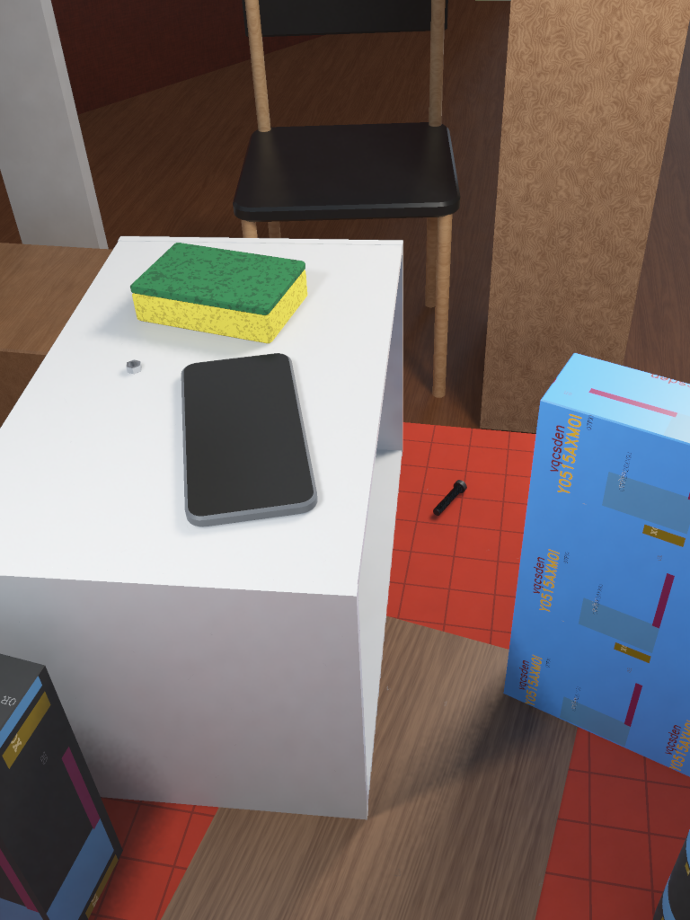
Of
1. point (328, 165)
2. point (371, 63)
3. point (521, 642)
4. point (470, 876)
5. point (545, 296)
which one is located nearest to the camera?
point (470, 876)

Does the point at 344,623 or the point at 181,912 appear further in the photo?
the point at 181,912

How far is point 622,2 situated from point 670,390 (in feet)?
3.532

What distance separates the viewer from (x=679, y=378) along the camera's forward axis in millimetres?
2027

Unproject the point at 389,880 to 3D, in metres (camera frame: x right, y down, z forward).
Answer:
(0.029, 0.274, 0.591)

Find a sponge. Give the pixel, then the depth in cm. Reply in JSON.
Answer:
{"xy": [220, 292], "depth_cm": 65.3}

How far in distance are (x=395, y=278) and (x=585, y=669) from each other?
32.8 cm

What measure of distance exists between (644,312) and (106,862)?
77.91 inches

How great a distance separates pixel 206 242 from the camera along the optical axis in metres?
0.778

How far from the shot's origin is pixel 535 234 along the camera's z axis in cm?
161.1

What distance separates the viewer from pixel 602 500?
0.531m

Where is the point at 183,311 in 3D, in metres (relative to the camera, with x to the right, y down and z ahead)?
(-0.118, -0.108, 0.661)

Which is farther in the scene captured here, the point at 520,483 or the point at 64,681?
the point at 520,483

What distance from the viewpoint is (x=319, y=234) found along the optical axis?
2626 millimetres

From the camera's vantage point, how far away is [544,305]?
170.0 cm

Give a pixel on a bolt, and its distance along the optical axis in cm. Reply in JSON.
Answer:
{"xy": [450, 497], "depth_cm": 85.1}

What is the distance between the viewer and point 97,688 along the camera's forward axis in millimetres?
554

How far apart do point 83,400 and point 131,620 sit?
177 mm

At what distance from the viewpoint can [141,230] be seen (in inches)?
105.89
